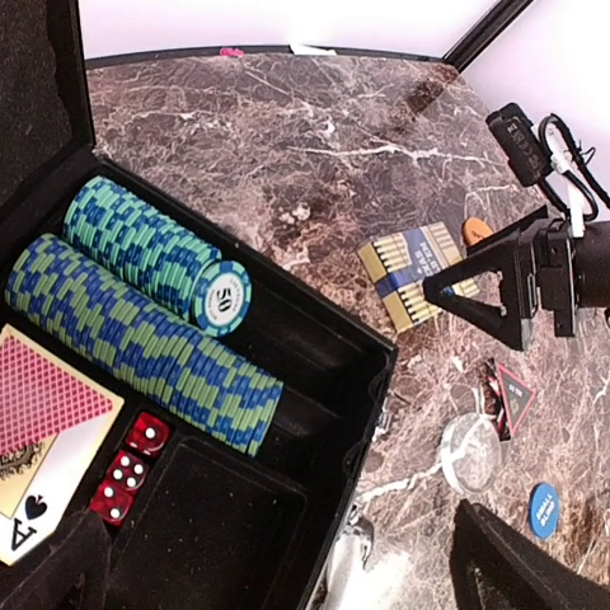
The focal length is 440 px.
Determine the axial distance between the fingertips and the blue button located at [544, 502]. Measure in centimeters. Return JSON.
Answer:
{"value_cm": 14.3}
Figure out whether the blue button located at [544, 502] lies left or right of the hand. Return JSON.
Answer:
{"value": "right"}
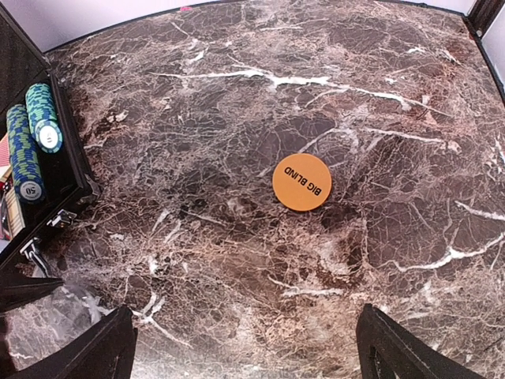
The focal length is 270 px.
Determine the axial distance between the fingertips and the orange button located at [302, 177]. Measure in centimeters. Return JSON.
Answer:
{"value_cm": 14.0}
Figure out whether the lid located at [27, 57] lies left or right of the hand. Return JSON.
Answer:
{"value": "left"}
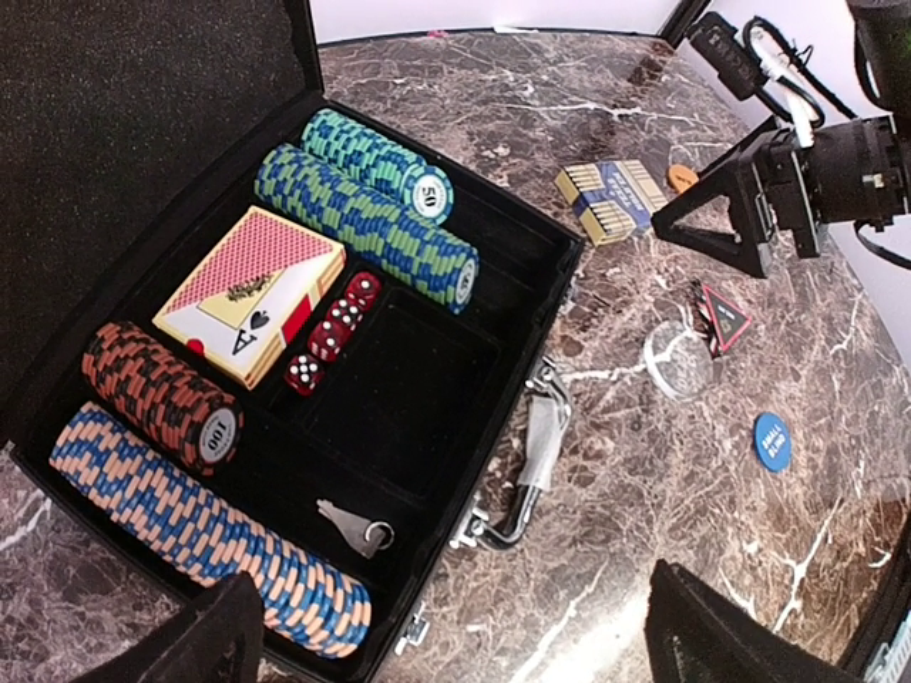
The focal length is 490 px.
Determine the axial distance between the fingertips and the small key located at [367, 537]. Measure in centimeters. Return JSON.
Answer:
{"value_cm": 10.3}
Figure out whether the small key located at [367, 537] lies left or right of the hand. Return JSON.
Answer:
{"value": "left"}
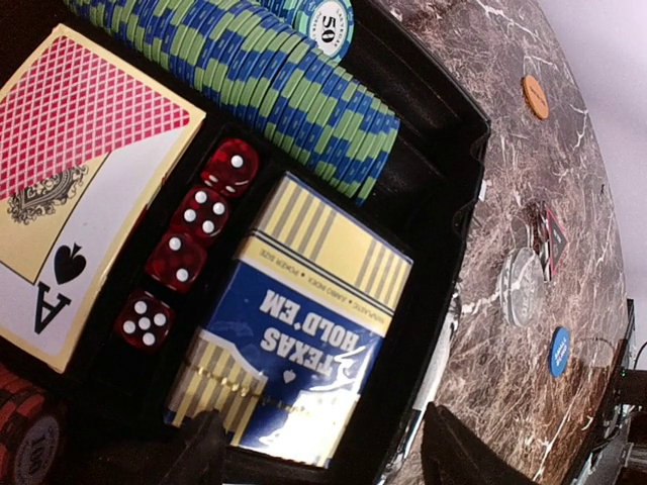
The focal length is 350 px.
Determine the axial distance between the fingertips and the blue-yellow card deck located at [284, 353]. Measure in centimeters. Return JSON.
Answer:
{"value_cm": 2.2}
Figure out whether the blue-yellow card deck located at [284, 353] lies left or right of the hand. Return JSON.
Answer:
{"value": "left"}
